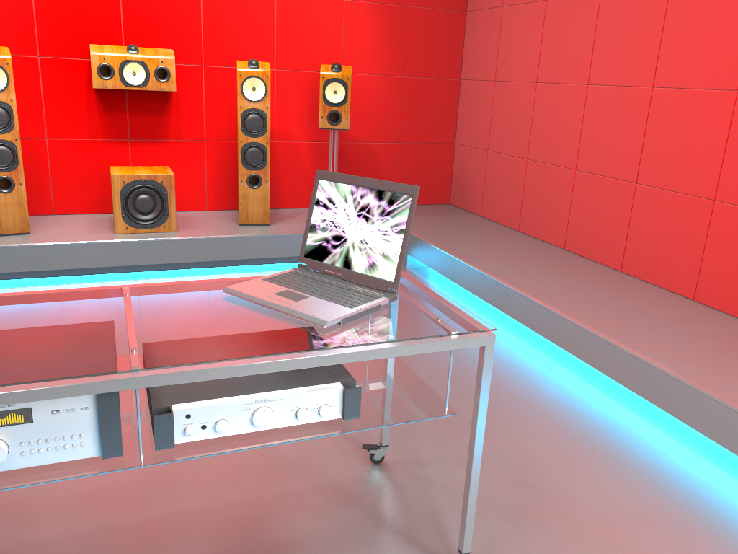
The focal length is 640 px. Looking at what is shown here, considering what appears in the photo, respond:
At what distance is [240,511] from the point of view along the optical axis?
1862 millimetres

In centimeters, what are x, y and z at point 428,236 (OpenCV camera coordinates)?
(39, -26, 420)

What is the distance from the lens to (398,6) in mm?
4717

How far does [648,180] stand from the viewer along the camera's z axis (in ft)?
11.1

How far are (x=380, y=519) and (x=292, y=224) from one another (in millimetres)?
2754

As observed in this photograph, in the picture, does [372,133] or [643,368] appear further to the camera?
[372,133]

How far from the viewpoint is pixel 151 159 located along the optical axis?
4386 mm

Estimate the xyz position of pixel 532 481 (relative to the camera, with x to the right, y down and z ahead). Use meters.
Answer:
(0.53, 0.66, 2.07)

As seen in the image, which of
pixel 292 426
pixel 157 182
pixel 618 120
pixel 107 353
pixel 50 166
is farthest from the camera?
pixel 50 166

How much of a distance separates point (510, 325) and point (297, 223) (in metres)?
1.69

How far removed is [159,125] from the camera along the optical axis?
4343 millimetres

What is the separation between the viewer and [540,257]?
3840 millimetres

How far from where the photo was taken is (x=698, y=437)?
2.39m

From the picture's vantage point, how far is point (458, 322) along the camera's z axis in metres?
1.49

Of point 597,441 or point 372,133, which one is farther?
point 372,133

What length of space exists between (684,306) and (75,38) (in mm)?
3853

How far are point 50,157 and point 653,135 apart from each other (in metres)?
3.65

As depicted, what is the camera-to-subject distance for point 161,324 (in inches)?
54.5

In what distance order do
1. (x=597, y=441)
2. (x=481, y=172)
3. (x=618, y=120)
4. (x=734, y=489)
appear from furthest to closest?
(x=481, y=172), (x=618, y=120), (x=597, y=441), (x=734, y=489)

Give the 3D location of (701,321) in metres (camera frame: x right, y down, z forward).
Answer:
(1.50, 0.20, 2.89)

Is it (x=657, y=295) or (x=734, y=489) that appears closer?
(x=734, y=489)

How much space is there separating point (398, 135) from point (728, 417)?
3436mm

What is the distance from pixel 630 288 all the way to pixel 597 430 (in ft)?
3.78
